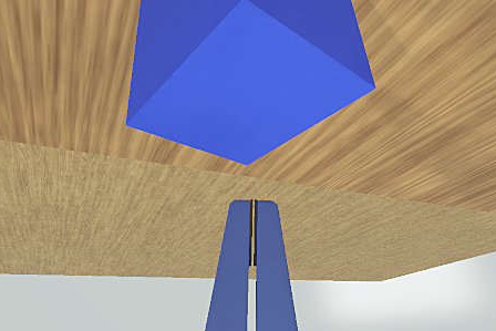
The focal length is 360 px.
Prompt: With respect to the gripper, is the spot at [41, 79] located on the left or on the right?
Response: left

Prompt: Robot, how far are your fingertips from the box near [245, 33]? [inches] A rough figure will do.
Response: 2 inches

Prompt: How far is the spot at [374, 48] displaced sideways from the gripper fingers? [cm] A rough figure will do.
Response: right 8 centimeters

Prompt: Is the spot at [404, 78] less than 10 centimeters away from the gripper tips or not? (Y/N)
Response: N

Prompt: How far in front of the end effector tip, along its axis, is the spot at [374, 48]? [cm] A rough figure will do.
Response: 16 centimeters

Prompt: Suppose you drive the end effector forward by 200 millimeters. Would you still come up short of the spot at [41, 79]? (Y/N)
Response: N

